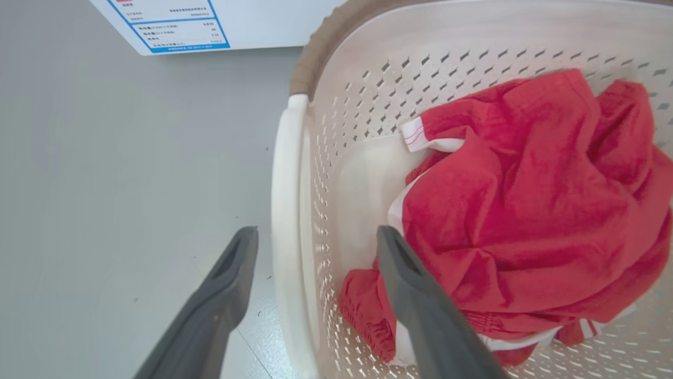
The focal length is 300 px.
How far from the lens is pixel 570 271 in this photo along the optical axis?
0.538 feet

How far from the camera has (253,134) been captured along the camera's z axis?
0.290 metres

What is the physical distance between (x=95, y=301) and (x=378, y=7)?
322 millimetres

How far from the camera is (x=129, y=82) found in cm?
29.4

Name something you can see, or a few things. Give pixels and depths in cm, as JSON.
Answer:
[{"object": "blue-edged label", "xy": [177, 10], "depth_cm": 24.3}]

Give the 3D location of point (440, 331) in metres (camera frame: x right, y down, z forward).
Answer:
(0.024, 0.033, 0.069)

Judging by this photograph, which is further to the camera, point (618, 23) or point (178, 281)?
point (178, 281)

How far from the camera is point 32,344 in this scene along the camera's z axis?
24.2cm

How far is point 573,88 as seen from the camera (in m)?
0.189

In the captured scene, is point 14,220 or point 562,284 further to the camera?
point 14,220

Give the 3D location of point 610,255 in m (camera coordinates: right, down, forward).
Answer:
(0.146, 0.035, 0.160)

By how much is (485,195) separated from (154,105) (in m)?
0.298

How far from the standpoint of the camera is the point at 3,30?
0.298m

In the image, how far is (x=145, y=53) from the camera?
287mm

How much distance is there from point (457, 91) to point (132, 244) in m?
0.301

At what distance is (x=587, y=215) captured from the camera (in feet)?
0.551

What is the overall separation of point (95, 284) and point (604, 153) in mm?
400
